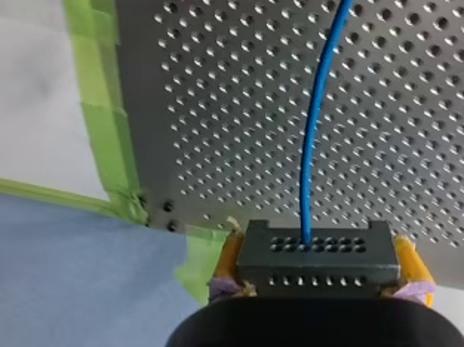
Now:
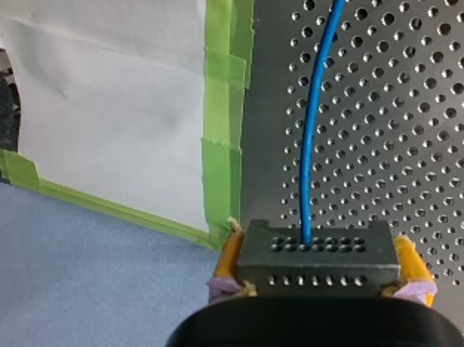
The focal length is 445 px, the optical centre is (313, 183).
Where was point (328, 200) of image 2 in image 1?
[223, 157]
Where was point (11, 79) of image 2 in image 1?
out of view
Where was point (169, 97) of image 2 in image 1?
[36, 59]
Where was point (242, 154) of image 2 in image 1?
[127, 117]
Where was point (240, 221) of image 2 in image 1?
[139, 186]
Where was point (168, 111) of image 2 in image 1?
[37, 76]
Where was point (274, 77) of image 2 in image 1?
[144, 31]
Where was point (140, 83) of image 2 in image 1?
[1, 47]
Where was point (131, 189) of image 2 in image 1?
[16, 162]
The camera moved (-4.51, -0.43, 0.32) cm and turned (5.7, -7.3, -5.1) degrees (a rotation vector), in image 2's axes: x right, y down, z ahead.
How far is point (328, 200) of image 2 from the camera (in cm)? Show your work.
Same point in image 1: (223, 157)
Lens distortion: small
Without the rotation = (223, 157) rotated by (-5.7, 7.3, 5.1) degrees = (282, 196)
Parallax in x = 282 - 328 = -46 px
Pixels from centre = 282 - 313 = -31 px
Depth = (focal length * move right - pixels from centre * move ahead) / parallax = (445 * (-4.51) - (-31) * 0.32) / (-46) = (-2006.95 - (-9.92)) / (-46) = -1997.03 / (-46) = 43.4 cm
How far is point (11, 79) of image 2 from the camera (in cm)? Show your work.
Same point in image 1: out of view, so can't triangulate
Estimated depth ~ 51.8 cm
